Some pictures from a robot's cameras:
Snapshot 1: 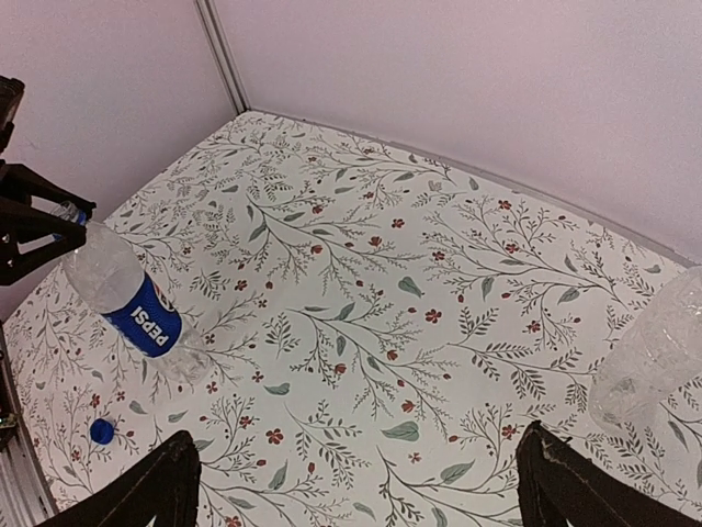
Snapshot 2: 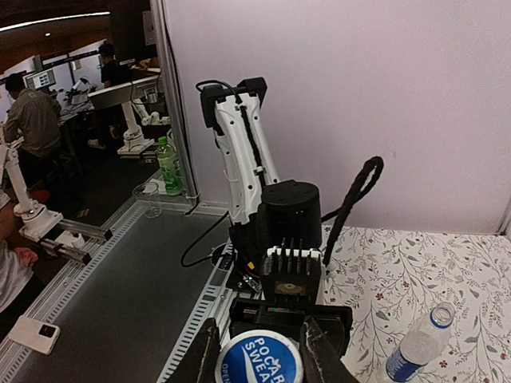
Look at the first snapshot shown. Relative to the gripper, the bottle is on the left.
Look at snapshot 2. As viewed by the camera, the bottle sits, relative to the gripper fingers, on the right.
